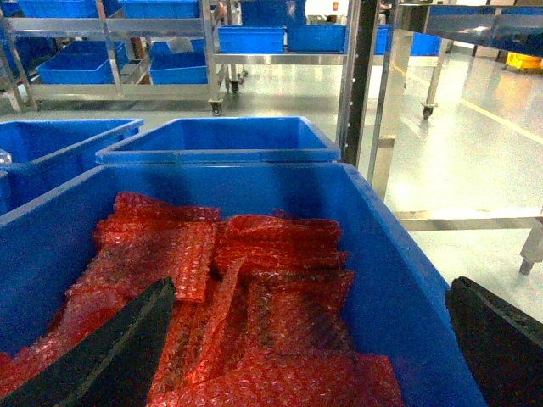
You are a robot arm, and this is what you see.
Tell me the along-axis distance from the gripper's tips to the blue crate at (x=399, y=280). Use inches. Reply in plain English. Projected onto the approach axis, the distance from the fingertips to the blue crate at (x=399, y=280) comes to 4.4 inches.
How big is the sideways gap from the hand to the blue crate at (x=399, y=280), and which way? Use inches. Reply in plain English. To line the gripper up with the blue crate at (x=399, y=280), it needs to move 3.0 inches right.
